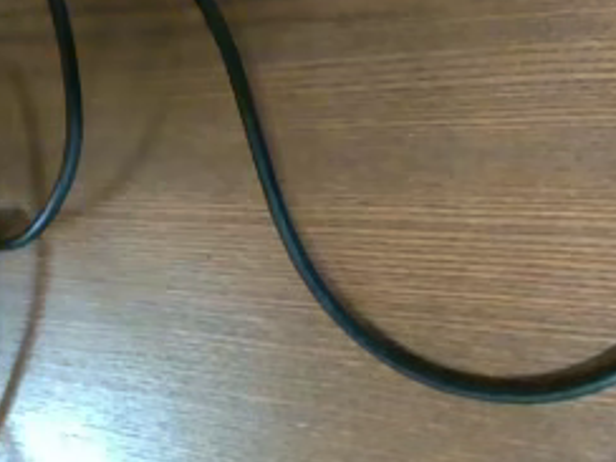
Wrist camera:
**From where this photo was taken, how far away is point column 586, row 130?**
~23.5 centimetres

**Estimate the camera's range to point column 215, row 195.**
~29.8 centimetres

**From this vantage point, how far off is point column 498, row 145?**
~24.8 centimetres

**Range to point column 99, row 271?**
~32.7 centimetres

